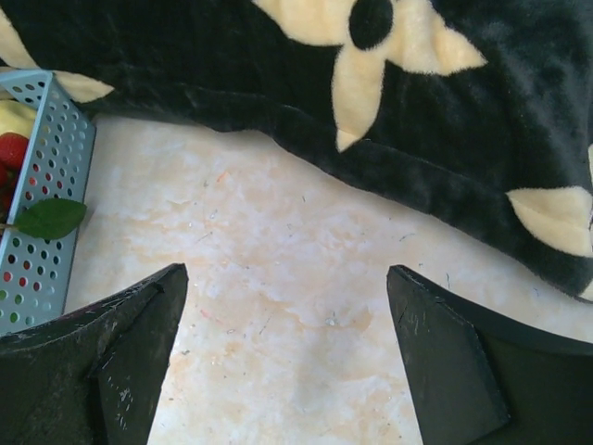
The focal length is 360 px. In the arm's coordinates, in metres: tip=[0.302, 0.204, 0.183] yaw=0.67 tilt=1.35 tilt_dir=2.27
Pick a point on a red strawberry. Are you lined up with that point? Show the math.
Red strawberry: at (13, 144)
Where the gripper would land, going straight down: (322, 343)
Gap right in the image ≈ -0.279 m
Gap up in the image ≈ 0.175 m
Image right, in the arm's axes = (cos(yaw), sin(yaw)) = (cos(0.67), sin(0.67)) = (0.784, 0.621)
Image up, in the arm's axes = (-sin(yaw), cos(yaw)) = (-0.621, 0.784)
Move = gap right · image right + gap up · image up = -0.279 · (0.784, 0.621) + 0.175 · (-0.621, 0.784) = (-0.327, -0.036) m
Goal = tip + move = (0.302, 0.204) + (-0.327, -0.036) = (-0.025, 0.168) m
Length of the move = √((-0.327)² + (-0.036)²) = 0.329 m
Lined up (within 0.02 m)? 0.329 ≥ 0.02, so no
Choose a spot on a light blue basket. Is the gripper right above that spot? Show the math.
Light blue basket: at (35, 266)
Where the gripper would land, going straight down: (322, 343)
Gap right in the image ≈ -0.245 m
Gap up in the image ≈ 0.063 m
Image right, in the arm's axes = (cos(yaw), sin(yaw)) = (cos(0.67), sin(0.67)) = (0.784, 0.621)
Image up, in the arm's axes = (-sin(yaw), cos(yaw)) = (-0.621, 0.784)
Move = gap right · image right + gap up · image up = -0.245 · (0.784, 0.621) + 0.063 · (-0.621, 0.784) = (-0.231, -0.103) m
Goal = tip + move = (0.302, 0.204) + (-0.231, -0.103) = (0.071, 0.101) m
Length of the move = √((-0.231)² + (-0.103)²) = 0.253 m
Lined up (within 0.02 m)? 0.253 ≥ 0.02, so no
